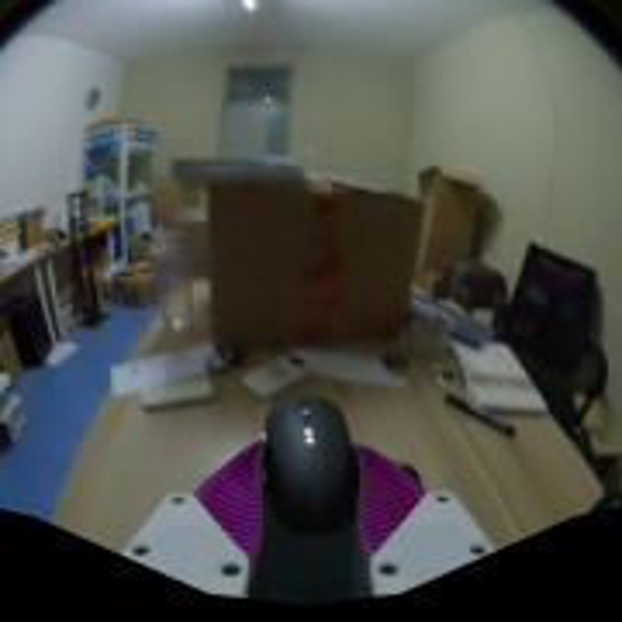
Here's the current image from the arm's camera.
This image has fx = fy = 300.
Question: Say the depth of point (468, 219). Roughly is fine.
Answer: 201 centimeters

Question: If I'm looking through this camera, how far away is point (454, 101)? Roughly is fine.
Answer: 221 centimeters

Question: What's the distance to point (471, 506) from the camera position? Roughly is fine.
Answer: 27 centimeters

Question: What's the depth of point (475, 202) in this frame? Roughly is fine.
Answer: 195 centimeters

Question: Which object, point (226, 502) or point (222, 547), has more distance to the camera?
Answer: Point (226, 502)

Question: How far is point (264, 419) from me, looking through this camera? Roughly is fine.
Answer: 41 centimeters

